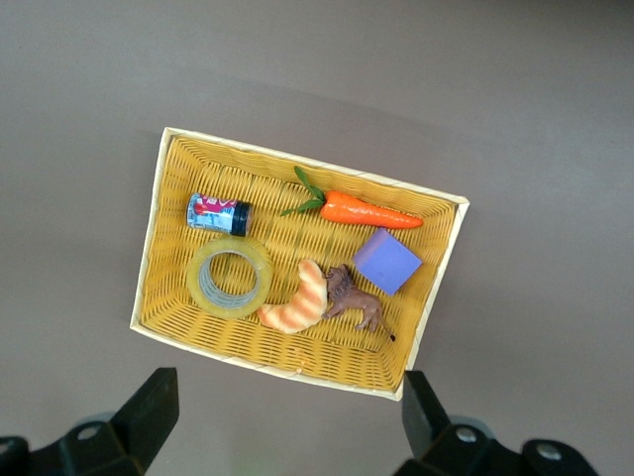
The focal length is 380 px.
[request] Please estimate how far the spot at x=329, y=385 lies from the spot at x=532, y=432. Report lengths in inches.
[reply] 14
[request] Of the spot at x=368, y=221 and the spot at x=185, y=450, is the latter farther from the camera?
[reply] Yep.
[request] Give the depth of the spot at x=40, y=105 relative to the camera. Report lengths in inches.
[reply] 21
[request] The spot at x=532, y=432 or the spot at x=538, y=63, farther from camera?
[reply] spot at x=532, y=432
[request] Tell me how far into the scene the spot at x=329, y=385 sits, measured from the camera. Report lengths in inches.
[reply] 20
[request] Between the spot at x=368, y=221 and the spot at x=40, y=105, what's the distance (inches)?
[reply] 19
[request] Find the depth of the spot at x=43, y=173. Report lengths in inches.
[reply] 21
